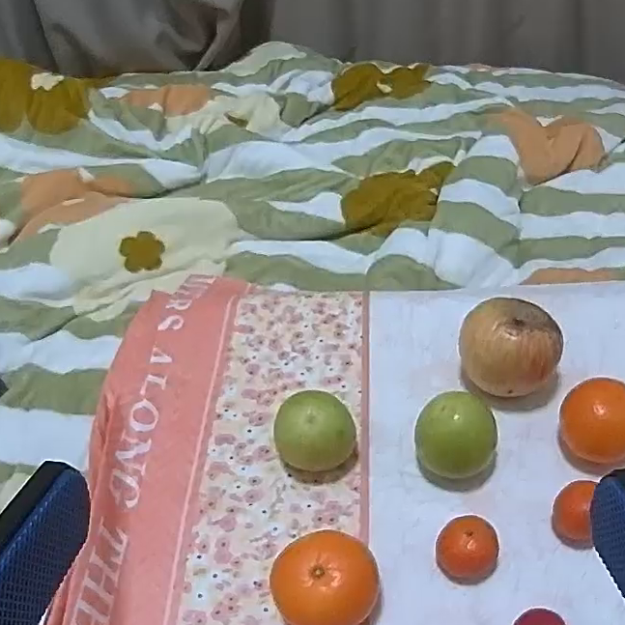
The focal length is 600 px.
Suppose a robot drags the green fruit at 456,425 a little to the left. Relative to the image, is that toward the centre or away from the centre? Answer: toward the centre
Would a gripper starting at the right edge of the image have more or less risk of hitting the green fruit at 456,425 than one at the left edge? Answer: more
